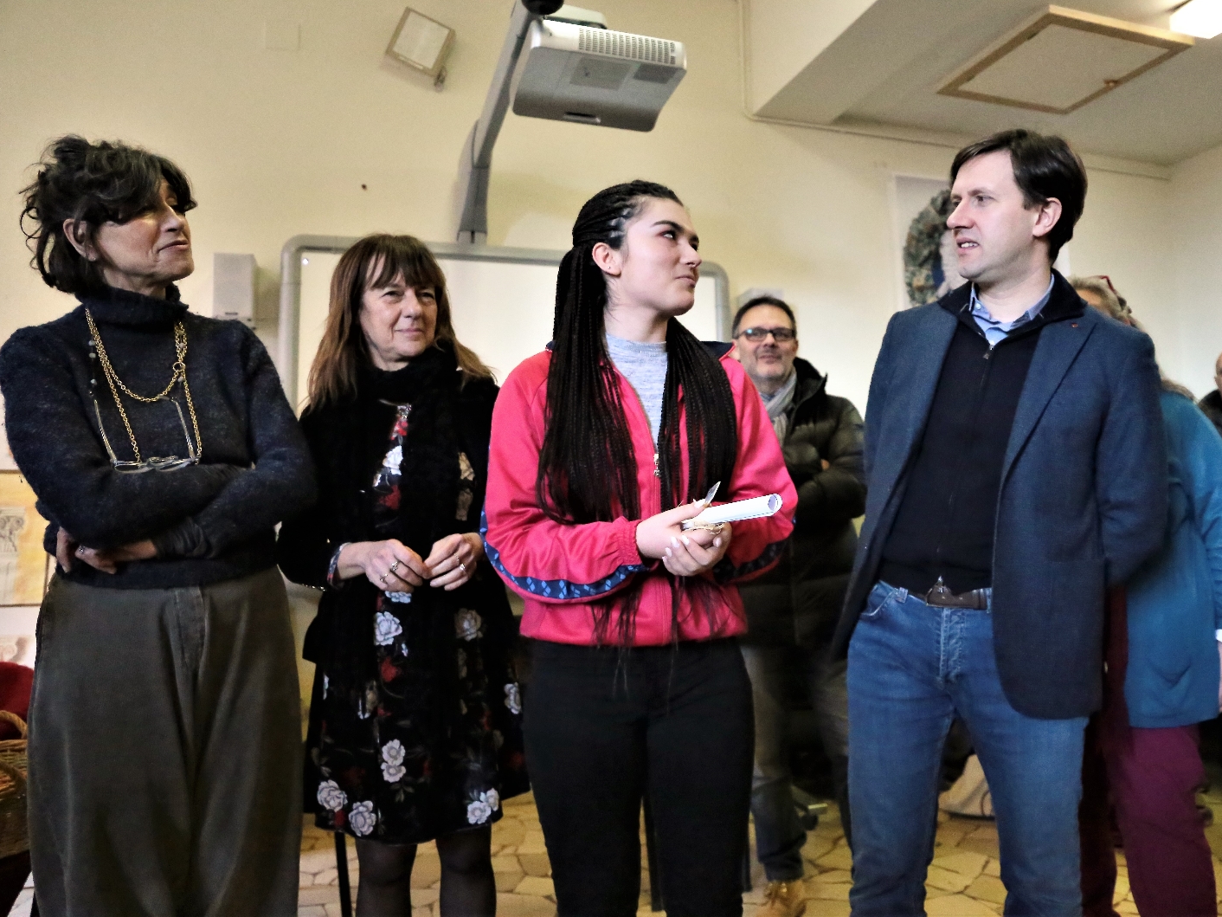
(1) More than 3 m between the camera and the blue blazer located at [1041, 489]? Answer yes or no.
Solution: No.
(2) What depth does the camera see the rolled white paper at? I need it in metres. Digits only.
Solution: 1.56
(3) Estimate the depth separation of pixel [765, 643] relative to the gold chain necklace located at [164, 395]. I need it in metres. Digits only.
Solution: 0.98
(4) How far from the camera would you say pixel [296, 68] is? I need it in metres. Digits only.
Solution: 3.95
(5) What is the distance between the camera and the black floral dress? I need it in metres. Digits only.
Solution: 2.06
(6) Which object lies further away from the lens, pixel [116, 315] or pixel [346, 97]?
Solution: pixel [346, 97]
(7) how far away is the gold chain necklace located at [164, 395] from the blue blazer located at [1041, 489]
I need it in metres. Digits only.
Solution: 1.51
